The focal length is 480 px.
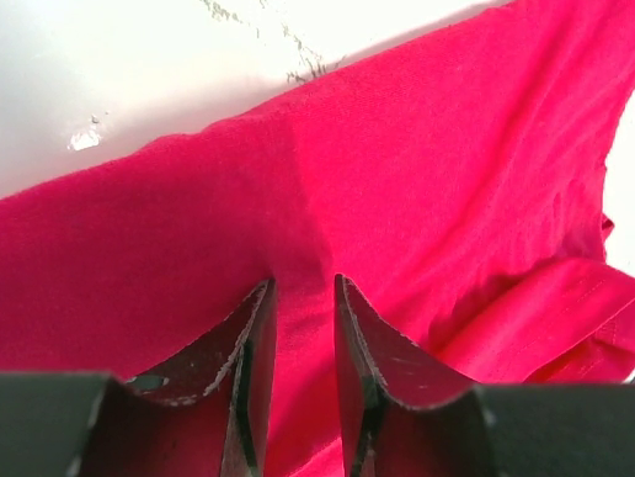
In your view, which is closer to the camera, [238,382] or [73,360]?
[238,382]

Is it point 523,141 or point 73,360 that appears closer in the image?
point 73,360

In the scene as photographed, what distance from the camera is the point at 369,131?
0.494 feet

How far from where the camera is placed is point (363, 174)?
0.505 feet

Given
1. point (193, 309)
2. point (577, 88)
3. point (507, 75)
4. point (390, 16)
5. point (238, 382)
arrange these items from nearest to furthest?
point (238, 382), point (193, 309), point (390, 16), point (507, 75), point (577, 88)

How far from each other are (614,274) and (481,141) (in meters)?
0.13

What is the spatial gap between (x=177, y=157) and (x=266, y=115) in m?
0.03

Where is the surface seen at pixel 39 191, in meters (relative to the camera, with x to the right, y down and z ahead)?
(-0.057, -0.010, 0.097)

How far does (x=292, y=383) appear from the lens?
159 mm

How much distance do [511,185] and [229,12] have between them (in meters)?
0.15

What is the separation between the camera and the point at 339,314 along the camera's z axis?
135 mm

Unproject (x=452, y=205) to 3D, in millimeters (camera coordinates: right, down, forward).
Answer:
(53, -13, 190)

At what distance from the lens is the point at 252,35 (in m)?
0.13

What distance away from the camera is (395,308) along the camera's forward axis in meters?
0.18

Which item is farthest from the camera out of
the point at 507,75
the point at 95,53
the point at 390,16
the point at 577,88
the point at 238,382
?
the point at 577,88

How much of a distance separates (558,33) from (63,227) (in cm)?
19.8

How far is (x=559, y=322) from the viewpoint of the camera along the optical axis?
25.4cm

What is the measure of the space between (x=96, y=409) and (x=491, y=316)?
207mm

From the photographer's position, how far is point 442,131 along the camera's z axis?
174 millimetres

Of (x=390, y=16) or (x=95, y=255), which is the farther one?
(x=390, y=16)

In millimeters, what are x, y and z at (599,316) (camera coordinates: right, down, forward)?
(146, 40, 252)

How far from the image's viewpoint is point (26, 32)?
0.311 feet

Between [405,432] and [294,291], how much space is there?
10.1cm
